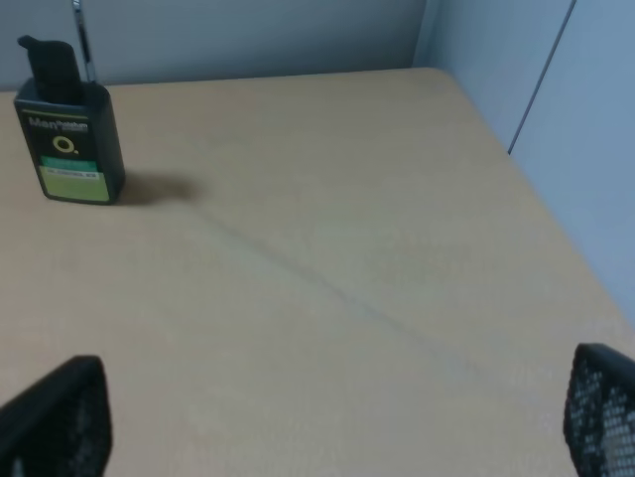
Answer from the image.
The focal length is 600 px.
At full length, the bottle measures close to 13.4 cm.
